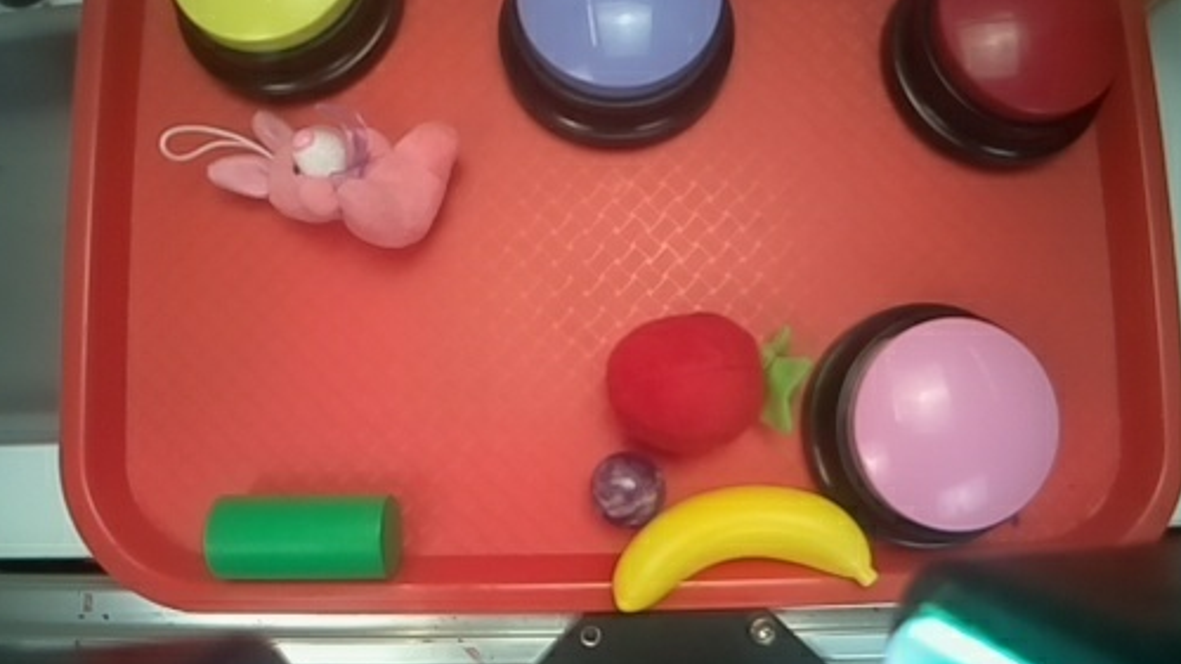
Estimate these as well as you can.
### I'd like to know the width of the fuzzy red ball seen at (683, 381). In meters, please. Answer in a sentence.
Width-wise, the fuzzy red ball seen at (683, 381) comes in at 0.051 m.

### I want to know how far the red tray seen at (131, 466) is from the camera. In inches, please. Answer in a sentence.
The red tray seen at (131, 466) sits 11.0 in from the camera.

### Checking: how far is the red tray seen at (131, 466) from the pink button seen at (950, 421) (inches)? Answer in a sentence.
The distance from the red tray seen at (131, 466) to the pink button seen at (950, 421) is 11.4 in.

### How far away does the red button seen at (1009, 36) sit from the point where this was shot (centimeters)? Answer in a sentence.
The red button seen at (1009, 36) sits 25.8 cm from the camera.

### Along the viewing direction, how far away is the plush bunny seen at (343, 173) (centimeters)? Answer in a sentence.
Looking through the camera, the plush bunny seen at (343, 173) is about 26.3 cm away.

